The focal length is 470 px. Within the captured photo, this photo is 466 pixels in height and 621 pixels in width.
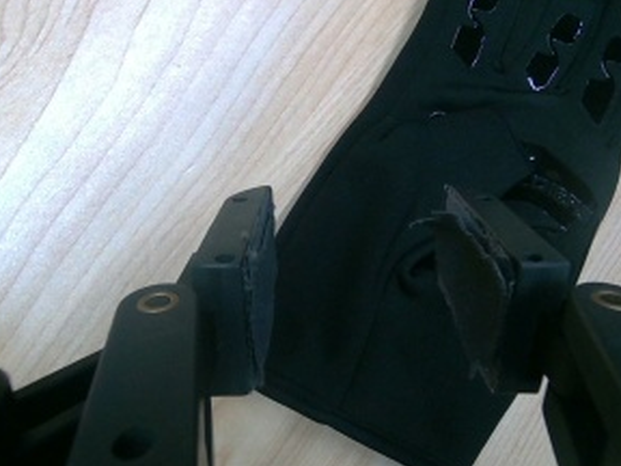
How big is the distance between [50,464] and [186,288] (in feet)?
0.102

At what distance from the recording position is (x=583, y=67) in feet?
0.577

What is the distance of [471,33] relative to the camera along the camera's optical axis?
170 millimetres

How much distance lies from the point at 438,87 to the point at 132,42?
112mm

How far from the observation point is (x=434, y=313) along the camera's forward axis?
0.153 meters

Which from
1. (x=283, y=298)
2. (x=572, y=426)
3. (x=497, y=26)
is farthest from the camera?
(x=497, y=26)

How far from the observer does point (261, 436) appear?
0.510 feet

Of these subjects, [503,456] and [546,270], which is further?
[503,456]

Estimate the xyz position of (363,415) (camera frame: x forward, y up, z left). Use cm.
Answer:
(14.4, -5.6, -1.6)

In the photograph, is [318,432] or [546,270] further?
[318,432]

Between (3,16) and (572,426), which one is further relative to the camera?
(3,16)

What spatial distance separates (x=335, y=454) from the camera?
15.8 cm

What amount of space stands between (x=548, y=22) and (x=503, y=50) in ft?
0.075

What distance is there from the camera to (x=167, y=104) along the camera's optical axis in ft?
0.552

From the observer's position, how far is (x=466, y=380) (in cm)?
15.1

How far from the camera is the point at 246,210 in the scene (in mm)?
102

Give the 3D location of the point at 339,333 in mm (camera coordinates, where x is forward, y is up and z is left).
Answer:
(148, -32, -9)

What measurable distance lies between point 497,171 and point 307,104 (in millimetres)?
73

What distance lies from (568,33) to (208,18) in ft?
0.448

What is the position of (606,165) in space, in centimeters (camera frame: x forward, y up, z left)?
(17.1, 2.5, -11.1)

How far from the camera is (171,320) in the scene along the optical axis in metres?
0.072

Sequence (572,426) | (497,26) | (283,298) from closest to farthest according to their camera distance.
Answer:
(572,426) < (283,298) < (497,26)

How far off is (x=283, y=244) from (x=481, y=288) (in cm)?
7.9
